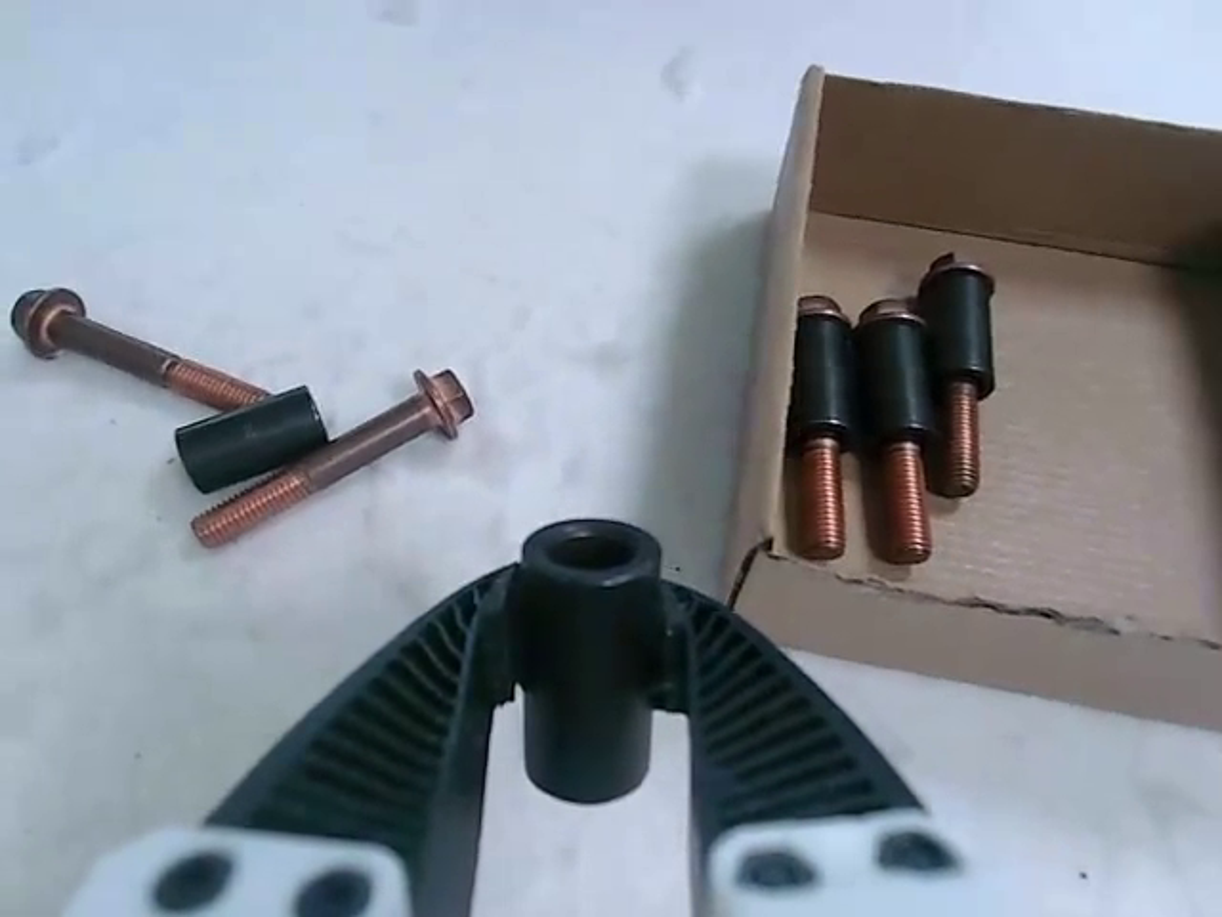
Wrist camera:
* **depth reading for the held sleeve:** 0.117 metres.
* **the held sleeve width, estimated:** 0.023 metres.
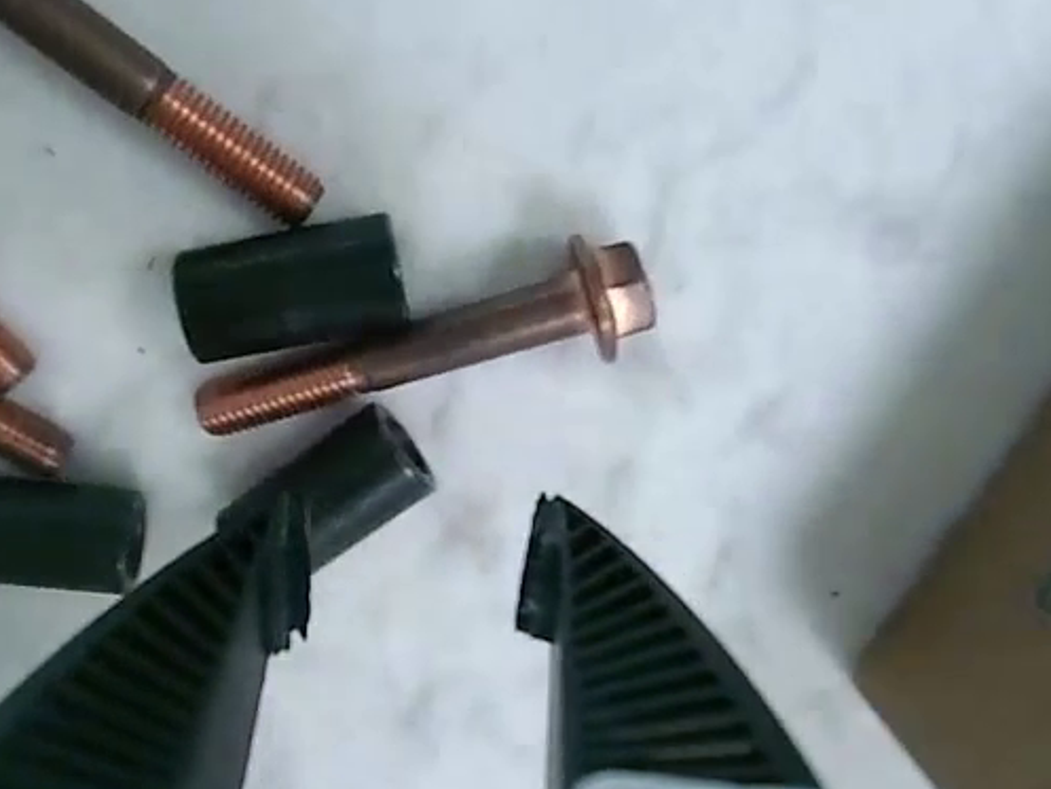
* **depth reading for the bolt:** 0.140 metres.
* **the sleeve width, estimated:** 0.016 metres.
